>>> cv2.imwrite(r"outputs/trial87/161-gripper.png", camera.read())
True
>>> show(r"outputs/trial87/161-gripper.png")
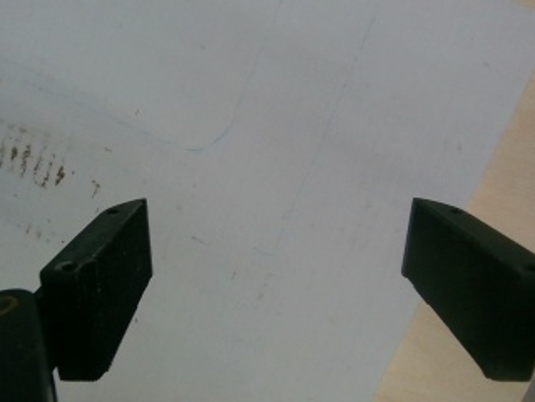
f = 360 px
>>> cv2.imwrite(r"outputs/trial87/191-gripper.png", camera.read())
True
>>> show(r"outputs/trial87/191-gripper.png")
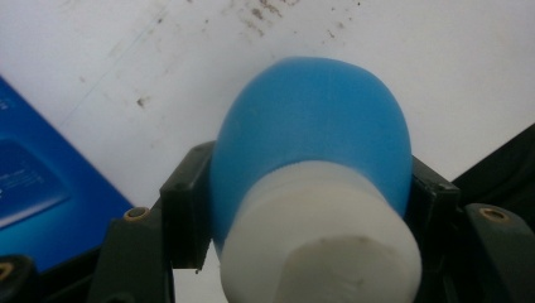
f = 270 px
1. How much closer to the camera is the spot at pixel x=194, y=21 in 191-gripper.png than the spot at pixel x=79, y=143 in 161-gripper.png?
2.1 inches
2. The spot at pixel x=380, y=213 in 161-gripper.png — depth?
11.6 inches
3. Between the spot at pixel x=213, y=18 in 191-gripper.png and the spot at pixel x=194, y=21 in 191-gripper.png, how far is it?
0.7 inches
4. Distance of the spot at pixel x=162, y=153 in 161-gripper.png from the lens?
11.5 inches
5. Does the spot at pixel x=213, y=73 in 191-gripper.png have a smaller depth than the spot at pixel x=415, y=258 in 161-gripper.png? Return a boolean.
false
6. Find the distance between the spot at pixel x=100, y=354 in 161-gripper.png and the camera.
2.8 inches
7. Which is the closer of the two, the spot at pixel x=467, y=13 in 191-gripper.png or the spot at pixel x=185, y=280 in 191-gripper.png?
the spot at pixel x=467, y=13 in 191-gripper.png
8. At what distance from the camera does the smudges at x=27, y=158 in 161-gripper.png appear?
11.5 inches
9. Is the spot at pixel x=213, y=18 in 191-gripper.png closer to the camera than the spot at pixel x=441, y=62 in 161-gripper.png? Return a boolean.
true
